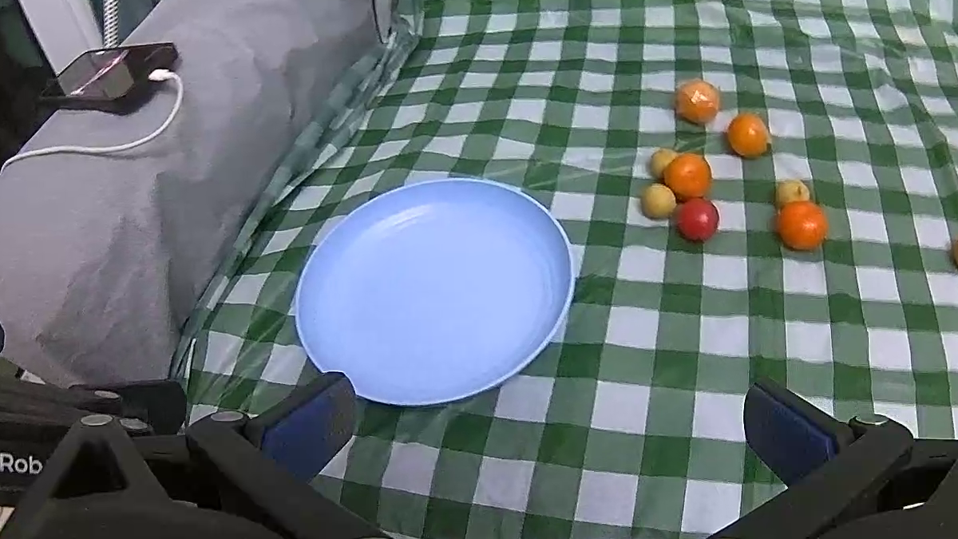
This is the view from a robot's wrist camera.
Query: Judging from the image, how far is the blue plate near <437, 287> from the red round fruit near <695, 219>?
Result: 19.3 centimetres
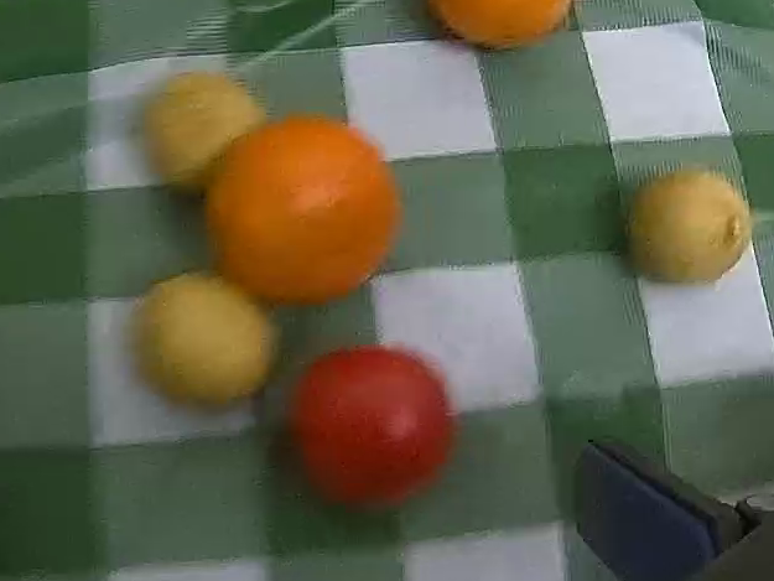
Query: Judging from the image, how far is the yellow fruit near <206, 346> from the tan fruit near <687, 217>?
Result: 10.2 centimetres
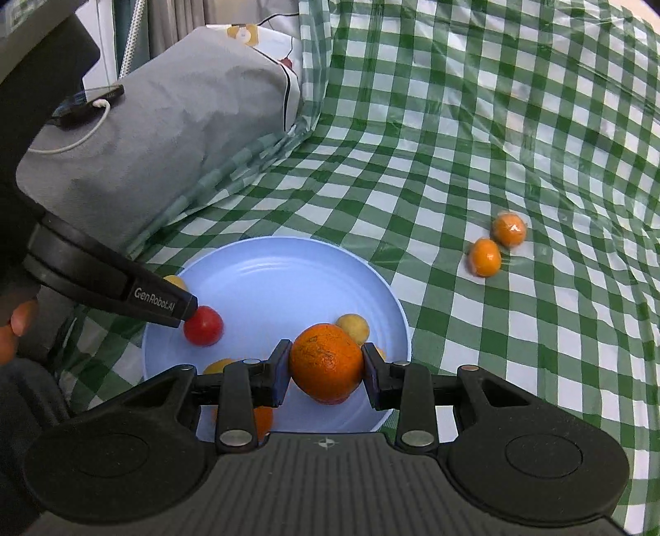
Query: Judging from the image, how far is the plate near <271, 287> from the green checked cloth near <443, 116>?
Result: 40.6 centimetres
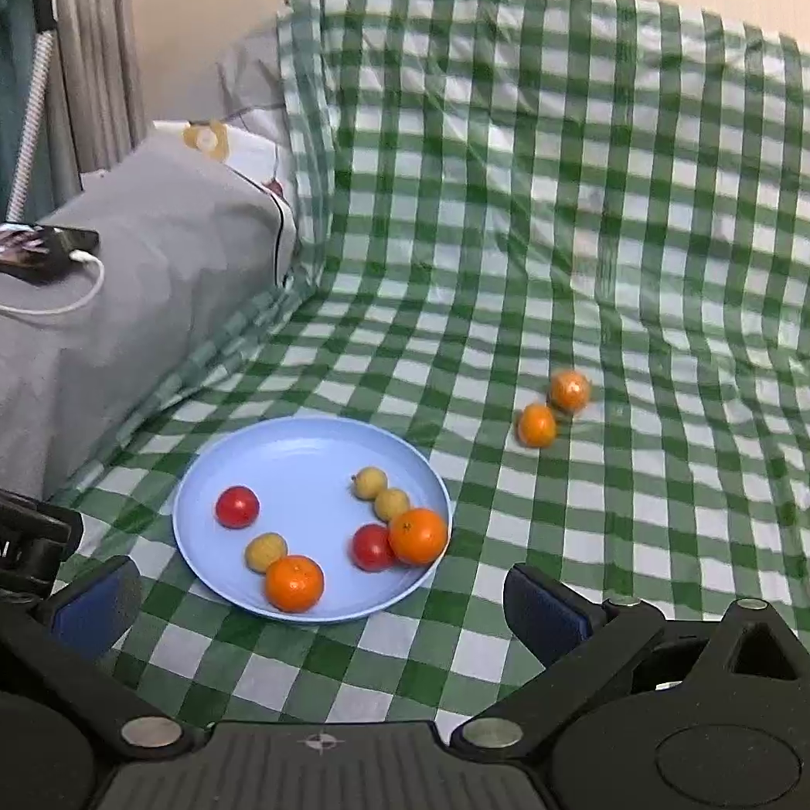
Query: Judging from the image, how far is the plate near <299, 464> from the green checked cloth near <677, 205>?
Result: 55.9 centimetres
